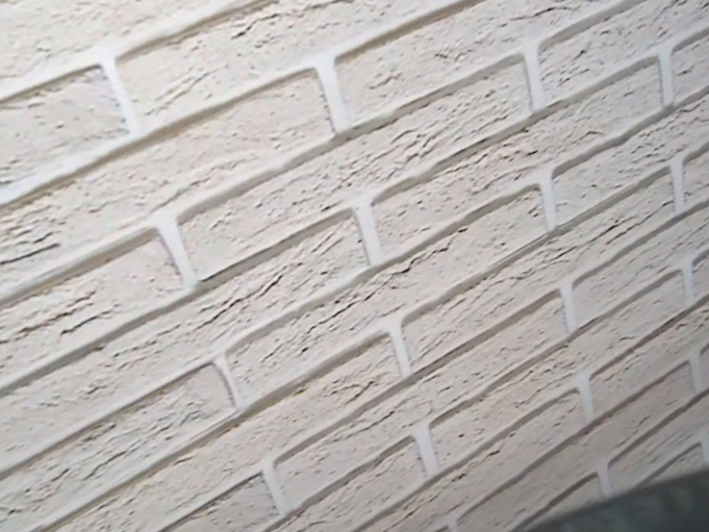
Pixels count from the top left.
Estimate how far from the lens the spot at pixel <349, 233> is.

492 millimetres

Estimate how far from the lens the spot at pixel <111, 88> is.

402 millimetres

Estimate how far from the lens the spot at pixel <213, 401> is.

454 millimetres

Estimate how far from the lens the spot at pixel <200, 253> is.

439 millimetres

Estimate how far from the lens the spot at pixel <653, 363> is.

670 millimetres

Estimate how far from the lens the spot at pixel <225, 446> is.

463 millimetres

